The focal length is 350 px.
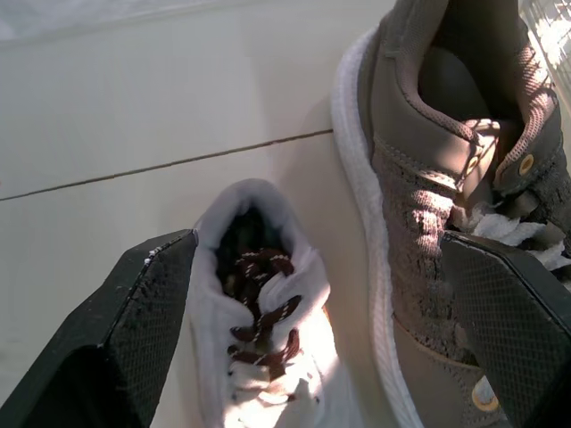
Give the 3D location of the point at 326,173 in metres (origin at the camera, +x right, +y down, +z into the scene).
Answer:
(0.024, -0.024, 0.215)

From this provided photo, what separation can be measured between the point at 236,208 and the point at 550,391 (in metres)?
0.113

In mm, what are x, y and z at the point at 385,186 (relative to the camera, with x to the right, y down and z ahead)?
(46, -12, 162)

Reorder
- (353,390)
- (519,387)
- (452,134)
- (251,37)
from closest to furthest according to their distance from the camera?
(519,387)
(452,134)
(353,390)
(251,37)

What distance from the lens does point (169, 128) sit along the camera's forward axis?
0.224 meters

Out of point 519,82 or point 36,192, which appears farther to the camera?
point 36,192

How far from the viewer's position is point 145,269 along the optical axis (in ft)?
0.234

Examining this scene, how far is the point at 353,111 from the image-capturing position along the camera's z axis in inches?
8.15

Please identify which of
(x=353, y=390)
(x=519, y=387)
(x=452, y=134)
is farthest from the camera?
(x=353, y=390)

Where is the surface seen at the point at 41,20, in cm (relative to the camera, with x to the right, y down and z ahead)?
(-17.7, -13.9, 25.1)

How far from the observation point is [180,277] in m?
0.088

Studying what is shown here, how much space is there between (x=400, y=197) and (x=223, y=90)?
0.144m

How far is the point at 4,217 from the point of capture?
20.2cm

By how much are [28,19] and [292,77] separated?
19.6 cm

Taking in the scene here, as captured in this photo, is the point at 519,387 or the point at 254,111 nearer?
the point at 519,387

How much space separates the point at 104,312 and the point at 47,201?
183 millimetres

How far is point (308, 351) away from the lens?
141mm

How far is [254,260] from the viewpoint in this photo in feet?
0.476

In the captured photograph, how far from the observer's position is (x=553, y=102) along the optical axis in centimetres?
13.4

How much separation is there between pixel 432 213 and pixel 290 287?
0.063 meters

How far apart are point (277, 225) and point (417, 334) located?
0.259ft

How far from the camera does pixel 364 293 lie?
0.193 m

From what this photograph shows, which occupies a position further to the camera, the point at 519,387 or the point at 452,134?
the point at 452,134
